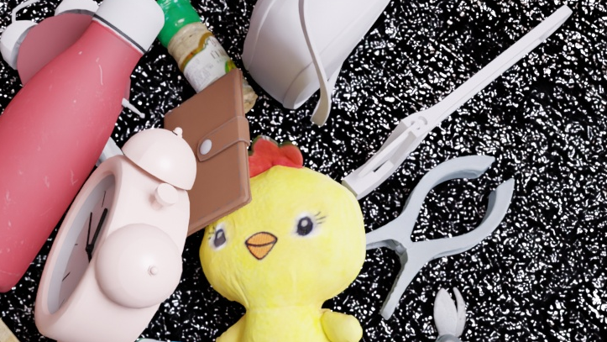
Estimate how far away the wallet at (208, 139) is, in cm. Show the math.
Opposite edges: (238, 69), (187, 234)
Real size: about 13.1 cm
Size in pixels = sqrt((238 - 187)^2 + (234 - 69)^2) = 173 px
Focal length: about 770 px
Depth = focal length * real size / size in pixels = 770 * 13.1 / 173 = 58.3 cm
